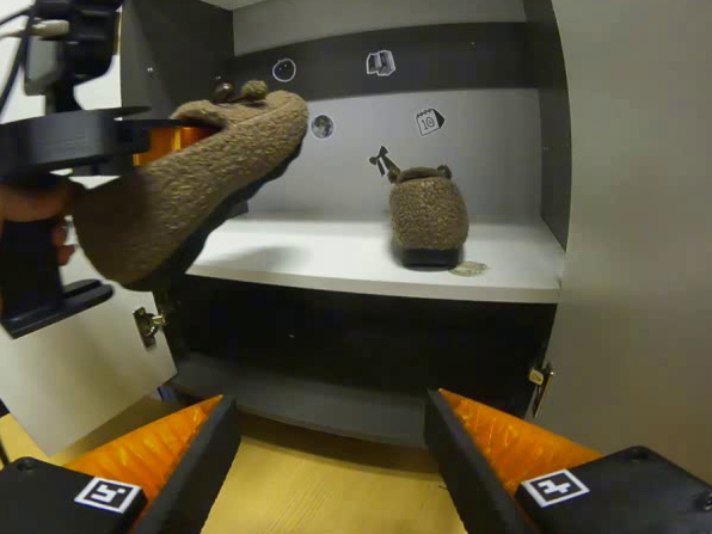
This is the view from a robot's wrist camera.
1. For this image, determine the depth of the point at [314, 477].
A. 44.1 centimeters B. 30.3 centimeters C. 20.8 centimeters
A
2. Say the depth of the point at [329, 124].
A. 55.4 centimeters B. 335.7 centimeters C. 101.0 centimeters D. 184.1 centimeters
A
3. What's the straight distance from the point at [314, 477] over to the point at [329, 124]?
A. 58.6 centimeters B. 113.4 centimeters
A
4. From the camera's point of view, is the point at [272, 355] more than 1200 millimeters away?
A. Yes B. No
B
